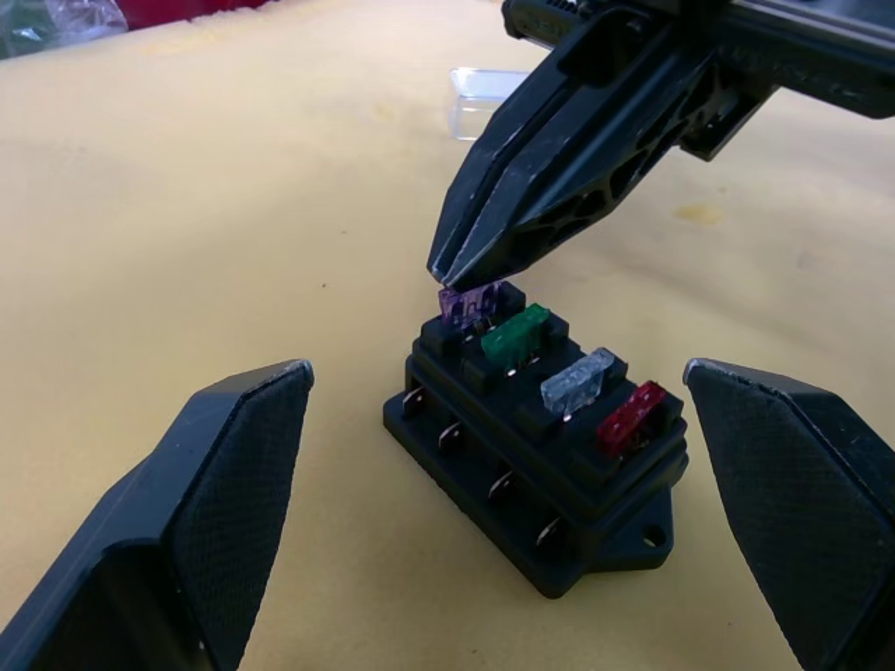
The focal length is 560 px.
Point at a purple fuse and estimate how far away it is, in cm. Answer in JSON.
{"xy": [473, 306], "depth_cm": 13.8}
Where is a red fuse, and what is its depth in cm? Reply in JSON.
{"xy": [620, 432], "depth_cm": 11.3}
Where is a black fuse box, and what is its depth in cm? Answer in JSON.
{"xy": [569, 510], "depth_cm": 11.6}
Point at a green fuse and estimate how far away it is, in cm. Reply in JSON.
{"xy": [513, 341], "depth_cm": 12.8}
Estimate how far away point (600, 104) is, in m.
0.118
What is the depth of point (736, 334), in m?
0.190
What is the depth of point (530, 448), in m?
0.119
